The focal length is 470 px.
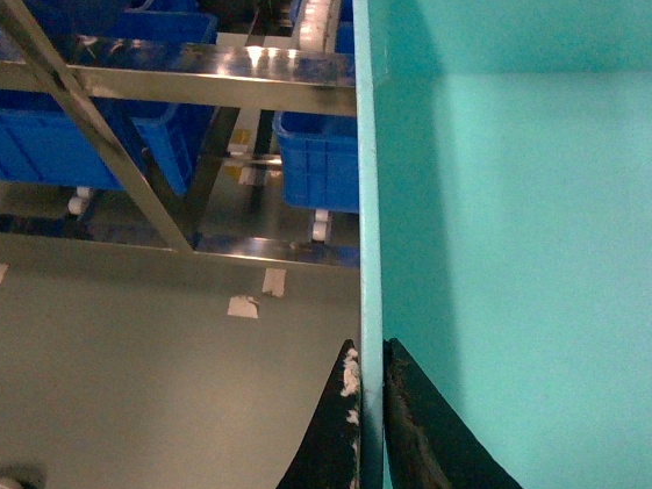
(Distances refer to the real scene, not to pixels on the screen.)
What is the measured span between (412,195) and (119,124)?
0.46 m

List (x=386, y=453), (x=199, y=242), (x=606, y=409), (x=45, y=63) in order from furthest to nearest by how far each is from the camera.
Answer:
(x=199, y=242)
(x=45, y=63)
(x=606, y=409)
(x=386, y=453)

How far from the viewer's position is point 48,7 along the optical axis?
1.312 ft

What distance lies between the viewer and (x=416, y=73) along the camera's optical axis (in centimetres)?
23.1

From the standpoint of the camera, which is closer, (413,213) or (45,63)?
(413,213)

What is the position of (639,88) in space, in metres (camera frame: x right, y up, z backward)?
(0.150, 0.075, -0.224)

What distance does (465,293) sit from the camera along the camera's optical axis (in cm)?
19.2

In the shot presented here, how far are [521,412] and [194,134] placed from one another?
2.377 feet

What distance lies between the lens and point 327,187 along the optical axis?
78.2 centimetres

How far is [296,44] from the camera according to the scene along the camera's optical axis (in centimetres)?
48.1

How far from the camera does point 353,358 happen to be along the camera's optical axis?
88 mm

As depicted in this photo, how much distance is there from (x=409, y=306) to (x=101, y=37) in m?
0.42

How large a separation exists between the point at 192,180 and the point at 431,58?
0.66 metres

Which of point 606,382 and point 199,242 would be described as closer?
point 606,382

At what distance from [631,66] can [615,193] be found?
6.7 centimetres

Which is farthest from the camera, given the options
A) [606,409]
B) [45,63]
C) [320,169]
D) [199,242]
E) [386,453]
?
[199,242]

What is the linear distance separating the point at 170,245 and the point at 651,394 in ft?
2.77

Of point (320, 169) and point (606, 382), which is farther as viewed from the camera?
point (320, 169)

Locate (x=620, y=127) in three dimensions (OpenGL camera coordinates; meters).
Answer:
(0.136, 0.055, -0.218)

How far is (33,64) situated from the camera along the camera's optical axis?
42.9 centimetres

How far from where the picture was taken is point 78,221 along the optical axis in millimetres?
926

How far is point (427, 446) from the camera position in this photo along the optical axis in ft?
0.23

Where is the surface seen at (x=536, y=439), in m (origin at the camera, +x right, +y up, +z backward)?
(0.077, -0.072, -0.171)
